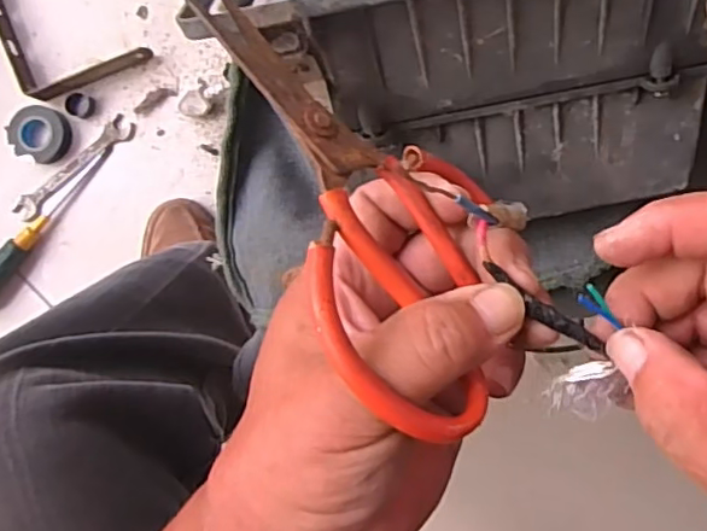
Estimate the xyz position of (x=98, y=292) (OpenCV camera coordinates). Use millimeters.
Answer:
(-160, 17, 478)

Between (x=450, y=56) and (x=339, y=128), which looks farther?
(x=450, y=56)

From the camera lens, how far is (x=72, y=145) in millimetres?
792

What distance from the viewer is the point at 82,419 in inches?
12.59

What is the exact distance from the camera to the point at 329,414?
20.6 cm

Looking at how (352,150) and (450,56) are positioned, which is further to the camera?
(450,56)

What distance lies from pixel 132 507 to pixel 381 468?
15.0cm

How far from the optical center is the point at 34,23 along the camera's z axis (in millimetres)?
792

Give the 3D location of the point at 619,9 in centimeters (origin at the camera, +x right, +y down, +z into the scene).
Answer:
(11.4, -10.9, 28.3)

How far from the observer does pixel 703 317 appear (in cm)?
21.9

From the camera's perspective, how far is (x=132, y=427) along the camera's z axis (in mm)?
335

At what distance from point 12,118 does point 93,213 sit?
12.4 cm

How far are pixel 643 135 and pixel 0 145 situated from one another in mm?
706

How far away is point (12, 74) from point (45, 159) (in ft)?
0.32

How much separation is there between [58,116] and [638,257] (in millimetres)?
716

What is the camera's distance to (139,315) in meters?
0.51

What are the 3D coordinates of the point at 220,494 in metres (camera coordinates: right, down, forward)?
(-0.041, 0.073, 0.236)

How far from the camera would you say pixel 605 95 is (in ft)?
1.08

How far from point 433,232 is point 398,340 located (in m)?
0.05

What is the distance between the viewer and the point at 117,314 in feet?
1.61
